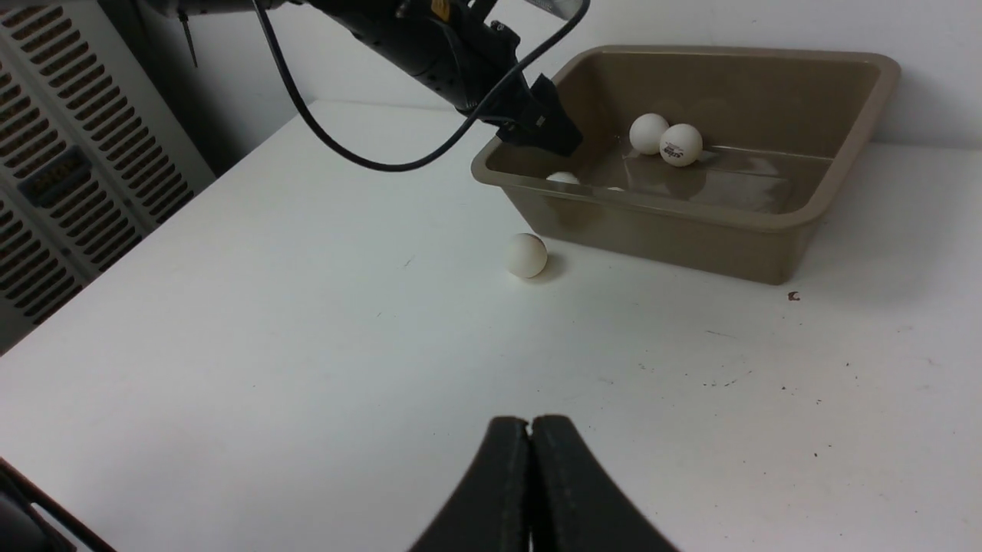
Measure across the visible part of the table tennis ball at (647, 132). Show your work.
Actual size ~ 4.1 cm
Opposite edges: (639, 152), (655, 113)
Apparent size = sqrt((655 - 639)**2 + (152 - 113)**2) = 42 px
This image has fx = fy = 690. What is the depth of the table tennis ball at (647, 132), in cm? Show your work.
Depth = focal length * actual size / apparent size = 690 * 4.1 / 42 = 67.4 cm
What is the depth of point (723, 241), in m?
0.519
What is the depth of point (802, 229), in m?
0.470
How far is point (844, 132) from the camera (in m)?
0.612
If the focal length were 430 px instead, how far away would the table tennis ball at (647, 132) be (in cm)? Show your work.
Depth = focal length * actual size / apparent size = 430 * 4.1 / 42 = 42.0 cm
